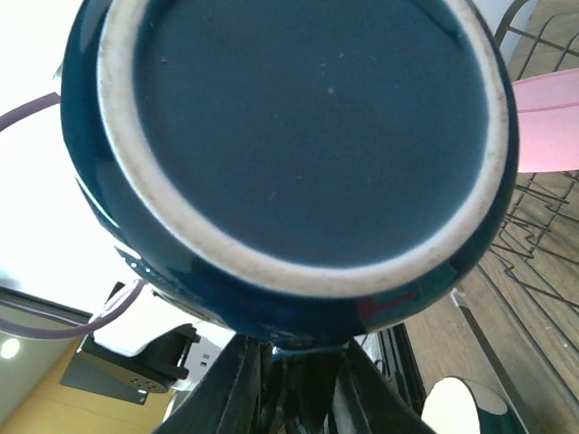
Query: between the point at column 117, row 80 and the point at column 95, row 275 which is further from camera
Result: point at column 95, row 275
Query: I need the actual distance from the point at column 453, row 321 to the point at column 95, row 275, not the on-screen one. Give it in centimeters. Number only.
Result: 64.9
Query: Find the distance between the point at column 43, row 350 and the camera. Give it in centimeters. Number only.
Result: 386.2
Query: Now find how far the point at column 117, row 80 is from the point at column 43, row 350. Give it in centimeters. Number only.
Result: 468.5
Query: Give the depth of the point at column 511, row 142 relative to the camera. Give it in centimeters. Number only.
Result: 7.2
Query: What's the depth to the point at column 431, row 246 (centimeters)? Number only.
Result: 6.4
Query: Which has more distance from the camera: the point at column 453, row 321 or the point at column 5, row 194?
Result: point at column 5, row 194
